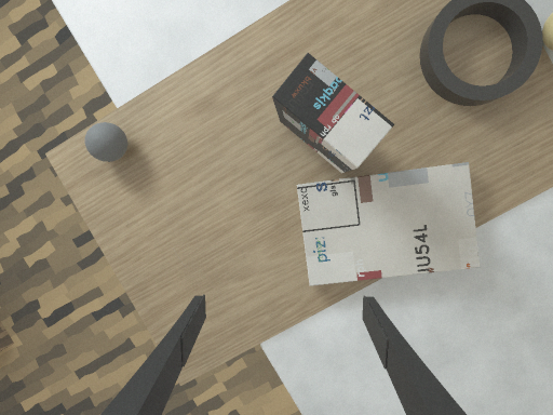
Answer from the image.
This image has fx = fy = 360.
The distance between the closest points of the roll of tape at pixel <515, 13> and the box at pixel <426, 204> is 5.8 cm.
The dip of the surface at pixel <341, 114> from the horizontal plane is 0 deg.
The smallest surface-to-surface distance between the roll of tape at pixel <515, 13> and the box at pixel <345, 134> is 8.1 cm.
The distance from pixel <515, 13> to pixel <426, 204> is 19.2 cm.
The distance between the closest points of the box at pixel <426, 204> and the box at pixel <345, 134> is 0.6 cm.
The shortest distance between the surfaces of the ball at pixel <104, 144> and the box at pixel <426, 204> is 17.9 cm.
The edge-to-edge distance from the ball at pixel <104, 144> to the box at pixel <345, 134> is 15.8 cm.
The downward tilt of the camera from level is 85 deg.
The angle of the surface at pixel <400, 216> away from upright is 90 deg.
